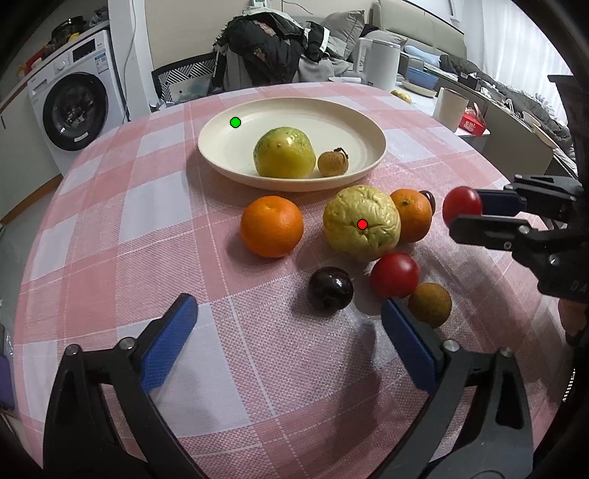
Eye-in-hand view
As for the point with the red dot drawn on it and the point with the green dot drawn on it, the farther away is the point with the green dot drawn on it.
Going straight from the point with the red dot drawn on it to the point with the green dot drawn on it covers twenty-four centimetres.
